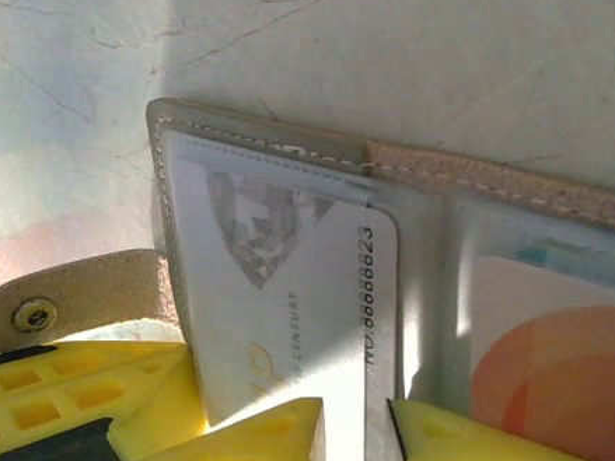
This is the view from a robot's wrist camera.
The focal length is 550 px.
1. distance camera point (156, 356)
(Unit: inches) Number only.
5.5
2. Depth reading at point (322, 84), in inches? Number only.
3.5
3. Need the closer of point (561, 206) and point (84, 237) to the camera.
point (561, 206)
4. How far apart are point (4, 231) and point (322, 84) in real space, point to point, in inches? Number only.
7.8
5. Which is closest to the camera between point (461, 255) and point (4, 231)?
point (461, 255)
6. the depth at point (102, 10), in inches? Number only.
5.1
